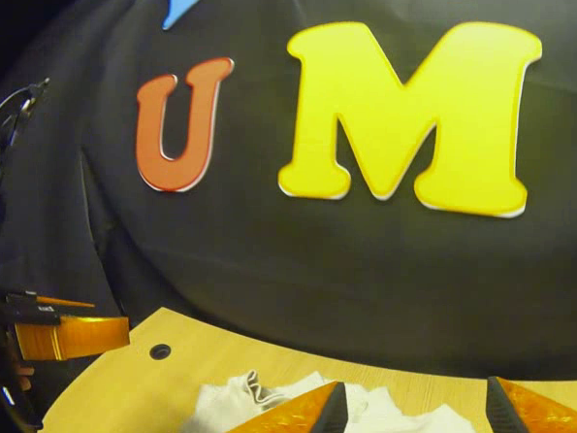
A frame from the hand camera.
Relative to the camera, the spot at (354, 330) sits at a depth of 0.536 metres.
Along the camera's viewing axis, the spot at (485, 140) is 0.338 metres out.
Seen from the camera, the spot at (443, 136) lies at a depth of 0.367 metres.
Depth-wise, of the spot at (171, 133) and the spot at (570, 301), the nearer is the spot at (570, 301).
